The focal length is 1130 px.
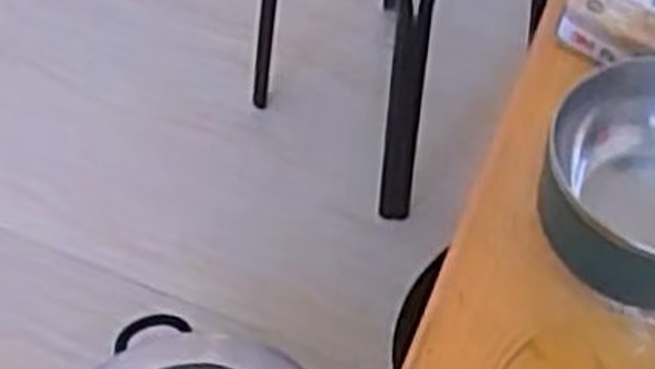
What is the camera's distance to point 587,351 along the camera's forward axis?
2.361 feet

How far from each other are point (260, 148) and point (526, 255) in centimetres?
105.3

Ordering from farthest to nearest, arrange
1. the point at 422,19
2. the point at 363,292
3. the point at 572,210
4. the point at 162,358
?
the point at 363,292 → the point at 422,19 → the point at 162,358 → the point at 572,210

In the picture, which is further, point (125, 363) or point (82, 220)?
point (82, 220)

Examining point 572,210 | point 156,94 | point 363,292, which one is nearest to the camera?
point 572,210

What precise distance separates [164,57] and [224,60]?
10.0 centimetres

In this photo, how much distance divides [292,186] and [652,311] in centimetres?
107.0

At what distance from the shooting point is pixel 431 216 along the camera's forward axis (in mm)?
1655

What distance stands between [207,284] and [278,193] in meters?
0.188

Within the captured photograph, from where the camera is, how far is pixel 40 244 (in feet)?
5.505

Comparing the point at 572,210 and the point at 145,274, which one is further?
the point at 145,274

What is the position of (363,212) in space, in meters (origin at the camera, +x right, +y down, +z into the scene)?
(0.056, 0.043, 1.731)

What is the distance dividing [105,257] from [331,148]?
38.6cm

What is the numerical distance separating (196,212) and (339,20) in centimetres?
54.5

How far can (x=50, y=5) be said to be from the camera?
199.9cm

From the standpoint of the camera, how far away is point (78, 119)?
5.943ft

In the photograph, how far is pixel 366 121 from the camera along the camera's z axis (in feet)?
5.820

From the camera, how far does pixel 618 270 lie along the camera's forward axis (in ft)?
2.308

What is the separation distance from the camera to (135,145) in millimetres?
1791

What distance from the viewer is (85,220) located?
1.712 meters

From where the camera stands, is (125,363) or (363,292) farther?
(363,292)

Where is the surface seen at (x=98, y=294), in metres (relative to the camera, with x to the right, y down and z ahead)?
(-0.331, 0.159, 1.631)

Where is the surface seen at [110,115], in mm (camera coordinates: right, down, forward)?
(-347, -111, 1821)
